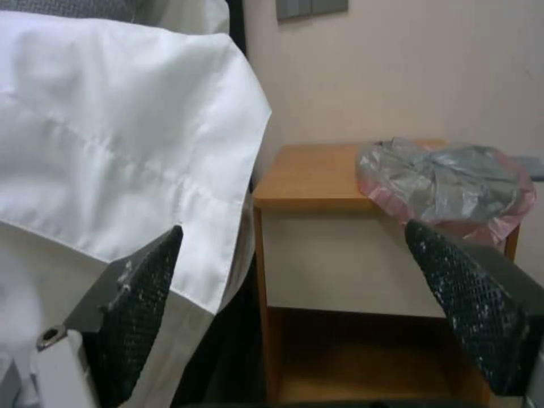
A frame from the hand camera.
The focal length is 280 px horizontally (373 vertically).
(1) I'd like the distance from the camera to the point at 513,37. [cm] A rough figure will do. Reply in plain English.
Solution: Looking through the camera, the point at 513,37 is about 58 cm away.
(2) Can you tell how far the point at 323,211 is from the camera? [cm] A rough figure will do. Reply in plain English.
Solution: Relative to the camera, the point at 323,211 sits at a depth of 45 cm.
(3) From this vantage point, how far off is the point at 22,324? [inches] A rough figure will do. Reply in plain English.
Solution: The camera is separated from the point at 22,324 by 6 in.
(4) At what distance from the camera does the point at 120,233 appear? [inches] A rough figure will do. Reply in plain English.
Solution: From the viewpoint of this photo, the point at 120,233 is 6 in away.
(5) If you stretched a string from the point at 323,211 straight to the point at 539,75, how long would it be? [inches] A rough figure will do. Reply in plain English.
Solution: The distance separating the point at 323,211 and the point at 539,75 is roughly 22 in.
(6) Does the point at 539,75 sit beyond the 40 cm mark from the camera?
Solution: yes
